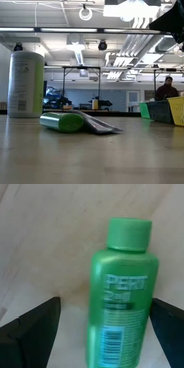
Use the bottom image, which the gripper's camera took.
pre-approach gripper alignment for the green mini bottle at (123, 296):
Right by 0.9 centimetres; up by 1.5 centimetres.
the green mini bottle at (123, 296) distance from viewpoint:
8.9 centimetres.
